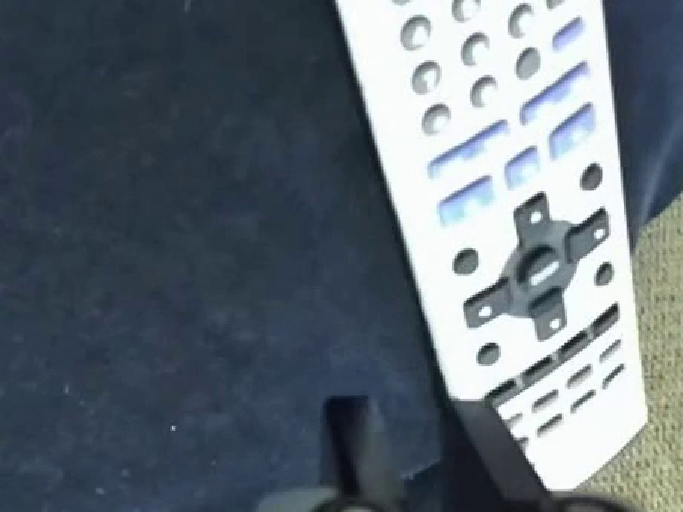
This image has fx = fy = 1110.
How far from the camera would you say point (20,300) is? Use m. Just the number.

0.227

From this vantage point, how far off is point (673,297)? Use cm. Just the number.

41.1

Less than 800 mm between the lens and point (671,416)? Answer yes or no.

Yes

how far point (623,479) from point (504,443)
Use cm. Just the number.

24.0

